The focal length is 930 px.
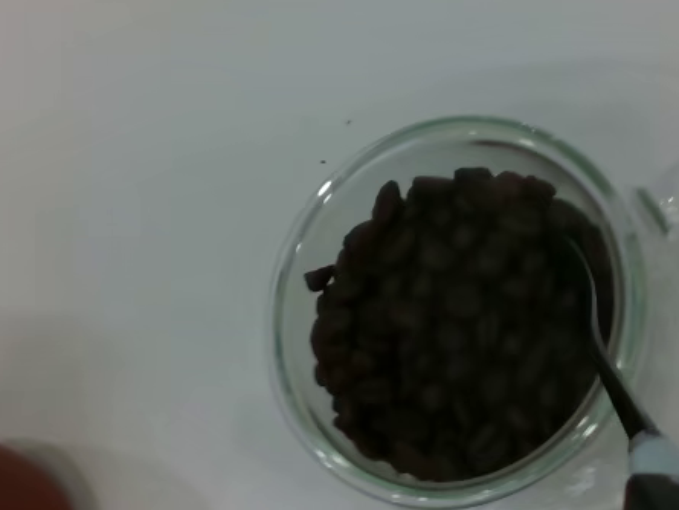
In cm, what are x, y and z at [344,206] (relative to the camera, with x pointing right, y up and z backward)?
(0.1, 1.2, -23.1)

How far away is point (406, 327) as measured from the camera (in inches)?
8.27

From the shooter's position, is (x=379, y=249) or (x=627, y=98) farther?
(x=627, y=98)

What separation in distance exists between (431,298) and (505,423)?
32mm

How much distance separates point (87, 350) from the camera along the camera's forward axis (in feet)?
1.149

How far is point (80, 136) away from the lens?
1.267 feet

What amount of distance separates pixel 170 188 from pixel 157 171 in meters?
0.010

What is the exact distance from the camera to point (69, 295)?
36.3cm

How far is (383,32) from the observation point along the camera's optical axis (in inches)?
13.00

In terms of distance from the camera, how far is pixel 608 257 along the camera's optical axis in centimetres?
20.5

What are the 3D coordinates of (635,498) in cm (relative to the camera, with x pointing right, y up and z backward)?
(3.8, -3.1, -11.7)

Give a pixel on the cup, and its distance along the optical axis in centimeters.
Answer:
[458,316], 20.8 centimeters

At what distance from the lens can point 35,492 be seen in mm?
306

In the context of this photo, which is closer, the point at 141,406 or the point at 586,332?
the point at 586,332

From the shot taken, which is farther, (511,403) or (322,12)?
(322,12)

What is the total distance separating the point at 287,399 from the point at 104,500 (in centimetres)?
14.2

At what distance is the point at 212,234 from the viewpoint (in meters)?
0.339

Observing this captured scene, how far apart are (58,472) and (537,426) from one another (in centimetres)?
20.4
